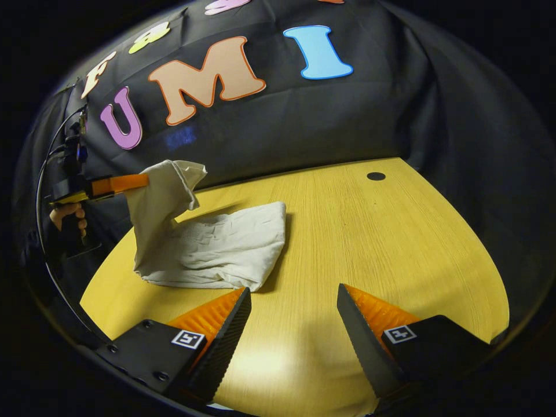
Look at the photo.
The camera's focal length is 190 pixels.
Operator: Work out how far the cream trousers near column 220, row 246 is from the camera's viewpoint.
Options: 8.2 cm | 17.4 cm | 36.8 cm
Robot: 36.8 cm
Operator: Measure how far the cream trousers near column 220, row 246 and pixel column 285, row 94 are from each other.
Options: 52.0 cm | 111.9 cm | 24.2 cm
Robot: 52.0 cm
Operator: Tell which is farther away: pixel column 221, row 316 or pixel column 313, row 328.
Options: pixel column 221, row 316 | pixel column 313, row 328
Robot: pixel column 313, row 328
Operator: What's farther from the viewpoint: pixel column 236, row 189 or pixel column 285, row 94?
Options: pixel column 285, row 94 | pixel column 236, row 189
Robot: pixel column 236, row 189
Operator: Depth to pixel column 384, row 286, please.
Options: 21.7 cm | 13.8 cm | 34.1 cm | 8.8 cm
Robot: 21.7 cm
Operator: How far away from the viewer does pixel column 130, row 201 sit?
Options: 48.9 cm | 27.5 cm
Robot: 27.5 cm
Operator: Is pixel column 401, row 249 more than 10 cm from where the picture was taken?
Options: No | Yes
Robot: Yes
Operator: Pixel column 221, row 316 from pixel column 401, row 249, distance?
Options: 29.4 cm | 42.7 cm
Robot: 29.4 cm
